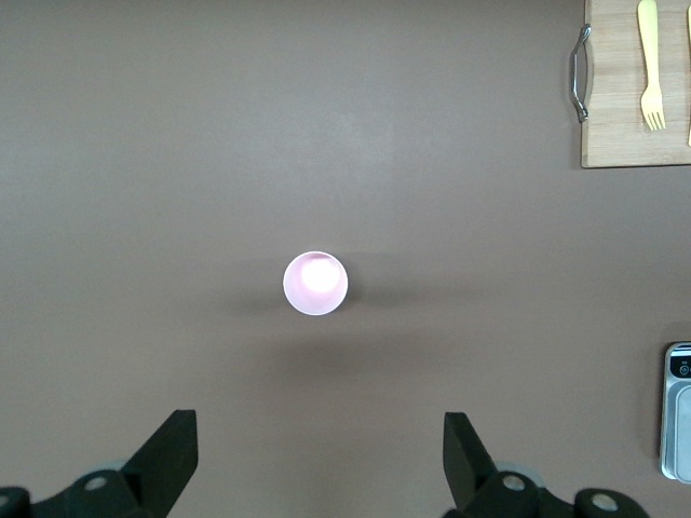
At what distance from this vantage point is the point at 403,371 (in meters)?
0.596

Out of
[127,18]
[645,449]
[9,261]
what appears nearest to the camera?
[127,18]

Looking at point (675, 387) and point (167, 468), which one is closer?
point (167, 468)

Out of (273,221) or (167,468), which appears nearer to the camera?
(167,468)

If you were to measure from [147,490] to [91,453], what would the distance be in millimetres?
636

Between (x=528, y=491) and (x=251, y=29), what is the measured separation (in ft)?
1.915

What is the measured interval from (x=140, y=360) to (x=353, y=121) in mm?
448

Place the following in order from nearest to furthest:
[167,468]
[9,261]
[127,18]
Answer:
[167,468] < [127,18] < [9,261]

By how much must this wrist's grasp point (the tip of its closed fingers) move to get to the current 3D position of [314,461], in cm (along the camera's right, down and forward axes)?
(-4.0, 23.0, 45.2)

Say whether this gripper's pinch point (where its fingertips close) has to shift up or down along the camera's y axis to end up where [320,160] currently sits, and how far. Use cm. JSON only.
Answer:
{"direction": "up", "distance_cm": 19.9}

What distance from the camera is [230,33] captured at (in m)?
0.533

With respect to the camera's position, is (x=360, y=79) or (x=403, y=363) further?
(x=403, y=363)

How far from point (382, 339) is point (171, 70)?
0.456m

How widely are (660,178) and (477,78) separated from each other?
0.930 ft

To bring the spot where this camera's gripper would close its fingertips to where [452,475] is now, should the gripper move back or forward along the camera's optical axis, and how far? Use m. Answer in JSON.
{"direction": "back", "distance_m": 0.028}

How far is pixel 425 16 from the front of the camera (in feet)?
1.740

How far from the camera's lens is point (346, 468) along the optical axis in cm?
61.8

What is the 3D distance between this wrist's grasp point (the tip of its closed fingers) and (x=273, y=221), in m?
0.429

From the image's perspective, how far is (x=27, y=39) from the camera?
534mm

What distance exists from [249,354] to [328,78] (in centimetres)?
39.0

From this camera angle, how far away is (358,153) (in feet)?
1.818

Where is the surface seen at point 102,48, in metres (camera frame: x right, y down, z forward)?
(-0.319, -0.279, 0.535)

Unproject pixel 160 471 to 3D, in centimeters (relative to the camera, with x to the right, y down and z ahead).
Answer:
(-5.5, 6.0, 12.1)

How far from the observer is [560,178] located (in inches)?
22.01

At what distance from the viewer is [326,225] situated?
56.7cm

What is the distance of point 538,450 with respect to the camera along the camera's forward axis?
0.613m

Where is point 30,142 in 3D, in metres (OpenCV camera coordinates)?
(-0.423, -0.161, 0.552)
